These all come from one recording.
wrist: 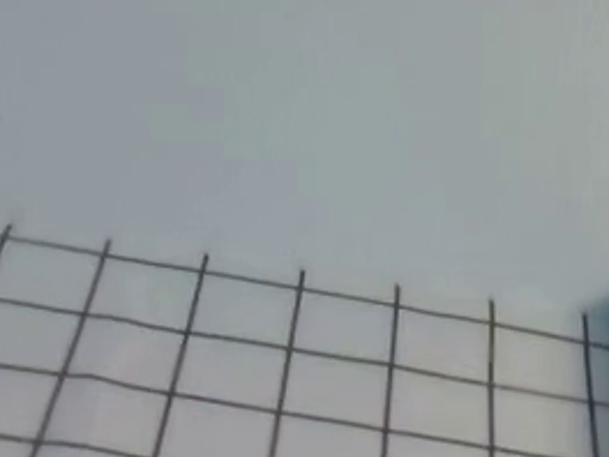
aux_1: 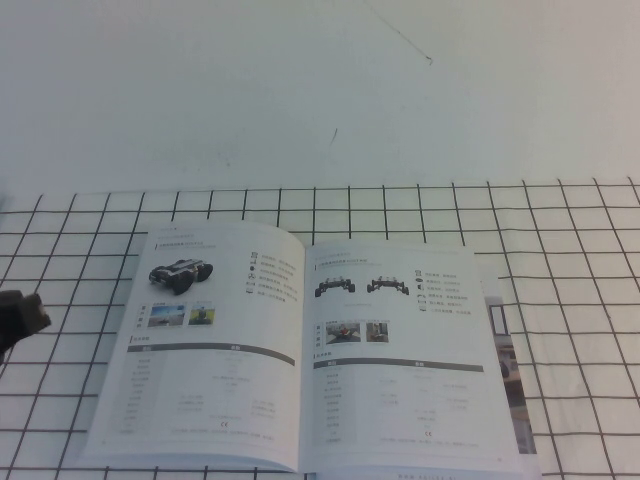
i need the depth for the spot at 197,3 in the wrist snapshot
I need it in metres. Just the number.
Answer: 0.605
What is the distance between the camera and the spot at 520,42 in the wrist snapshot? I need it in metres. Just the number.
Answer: 0.602
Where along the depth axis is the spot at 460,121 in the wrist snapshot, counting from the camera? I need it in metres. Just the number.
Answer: 0.630
